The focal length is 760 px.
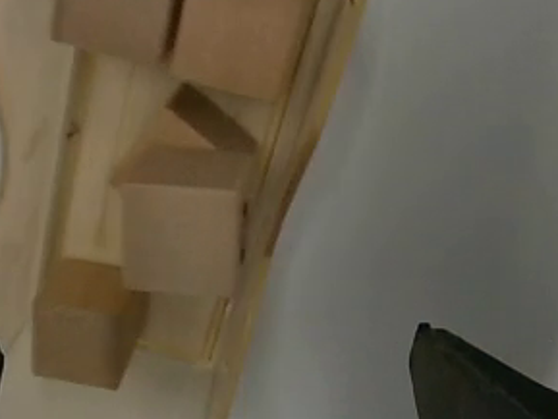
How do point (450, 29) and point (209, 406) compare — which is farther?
point (209, 406)

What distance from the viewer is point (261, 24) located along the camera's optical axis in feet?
0.627

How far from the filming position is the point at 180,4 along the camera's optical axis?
19.7 cm

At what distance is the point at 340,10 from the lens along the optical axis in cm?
22.1

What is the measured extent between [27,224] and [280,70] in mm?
112

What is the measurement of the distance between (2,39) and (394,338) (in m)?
0.162

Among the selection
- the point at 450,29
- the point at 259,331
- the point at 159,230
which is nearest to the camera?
the point at 159,230

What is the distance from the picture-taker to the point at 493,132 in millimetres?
233

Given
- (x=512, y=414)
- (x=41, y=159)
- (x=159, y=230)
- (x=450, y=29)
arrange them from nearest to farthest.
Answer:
(x=512, y=414) < (x=159, y=230) < (x=450, y=29) < (x=41, y=159)

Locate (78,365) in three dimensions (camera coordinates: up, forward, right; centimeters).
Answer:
(-5.0, 23.7, -6.4)

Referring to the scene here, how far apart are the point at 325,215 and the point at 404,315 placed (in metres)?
0.046

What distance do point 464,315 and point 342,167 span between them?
0.221ft

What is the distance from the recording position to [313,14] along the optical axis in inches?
8.71

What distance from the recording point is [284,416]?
0.280m

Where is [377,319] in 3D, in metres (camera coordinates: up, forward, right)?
(-0.038, 0.261, 0.034)

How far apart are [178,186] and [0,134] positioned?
83 mm

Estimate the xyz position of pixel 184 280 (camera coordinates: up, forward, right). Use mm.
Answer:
(-20, 205, -26)

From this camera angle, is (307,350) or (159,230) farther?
(307,350)

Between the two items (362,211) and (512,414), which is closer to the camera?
(512,414)

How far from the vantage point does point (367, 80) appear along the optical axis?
0.229 meters

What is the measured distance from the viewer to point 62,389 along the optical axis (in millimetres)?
282

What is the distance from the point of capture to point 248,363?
27.2cm
